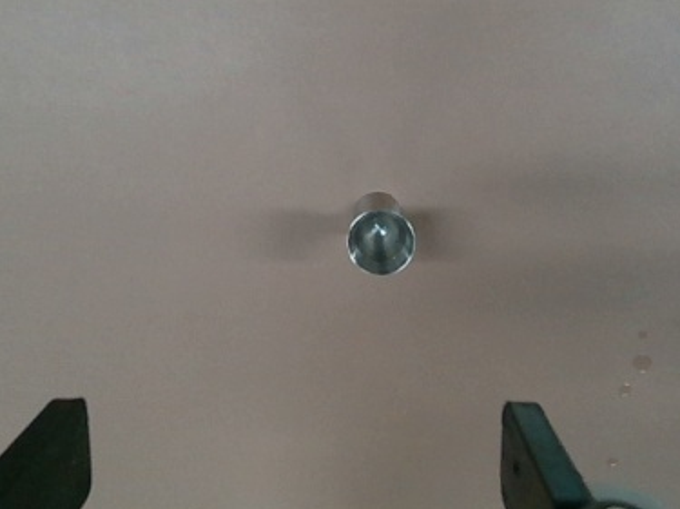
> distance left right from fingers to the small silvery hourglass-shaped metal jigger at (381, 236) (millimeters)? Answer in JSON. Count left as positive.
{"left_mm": -40}
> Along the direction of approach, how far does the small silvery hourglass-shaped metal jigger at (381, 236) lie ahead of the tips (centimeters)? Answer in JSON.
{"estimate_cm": 33}
